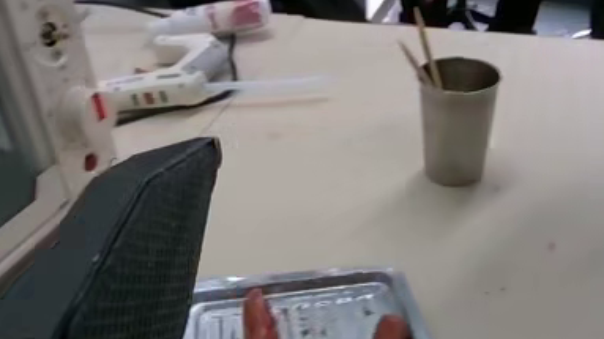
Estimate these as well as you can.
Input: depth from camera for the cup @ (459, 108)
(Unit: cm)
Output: 44.4
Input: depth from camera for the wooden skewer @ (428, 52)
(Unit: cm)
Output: 48.6
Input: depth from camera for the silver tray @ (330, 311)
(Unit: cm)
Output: 34.8
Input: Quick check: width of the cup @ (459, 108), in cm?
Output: 5.1
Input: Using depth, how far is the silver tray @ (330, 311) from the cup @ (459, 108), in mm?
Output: 173
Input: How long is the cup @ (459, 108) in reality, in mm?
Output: 100
